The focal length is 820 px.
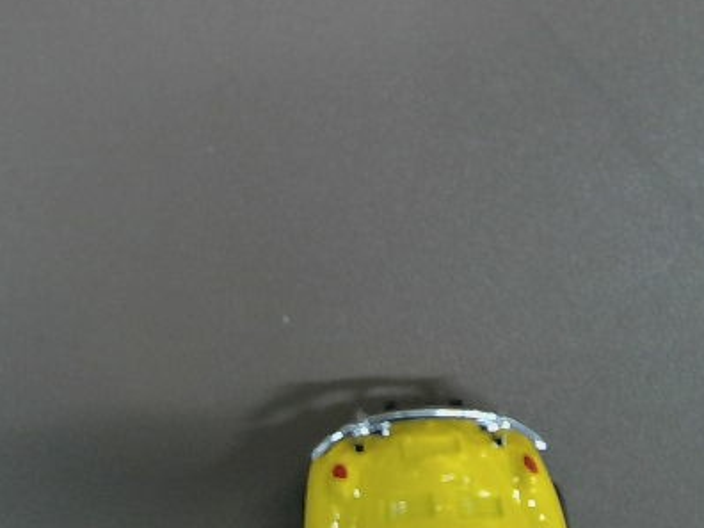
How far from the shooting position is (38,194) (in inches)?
5.75

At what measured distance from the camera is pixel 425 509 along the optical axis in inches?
5.39

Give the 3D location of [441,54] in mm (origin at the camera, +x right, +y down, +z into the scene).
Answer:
(16, -38, 148)

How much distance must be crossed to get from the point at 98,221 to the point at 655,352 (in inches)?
4.26

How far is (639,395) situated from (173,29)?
112 mm

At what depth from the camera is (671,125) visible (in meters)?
0.155

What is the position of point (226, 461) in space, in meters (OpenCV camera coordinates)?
(-0.024, 0.038, 0.158)

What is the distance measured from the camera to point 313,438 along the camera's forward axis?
6.25 inches

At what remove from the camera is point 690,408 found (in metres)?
0.165

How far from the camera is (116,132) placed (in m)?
0.146

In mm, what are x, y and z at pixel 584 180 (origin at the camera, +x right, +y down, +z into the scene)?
(43, -16, 155)

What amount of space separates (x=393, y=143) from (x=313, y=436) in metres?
0.058

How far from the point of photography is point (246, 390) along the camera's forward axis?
15.6 cm

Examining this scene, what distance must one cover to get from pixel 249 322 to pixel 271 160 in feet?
0.100

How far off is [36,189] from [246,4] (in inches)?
1.97

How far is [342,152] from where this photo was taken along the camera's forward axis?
0.492ft

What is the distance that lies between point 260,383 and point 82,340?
0.034m

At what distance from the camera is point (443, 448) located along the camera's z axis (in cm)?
14.3
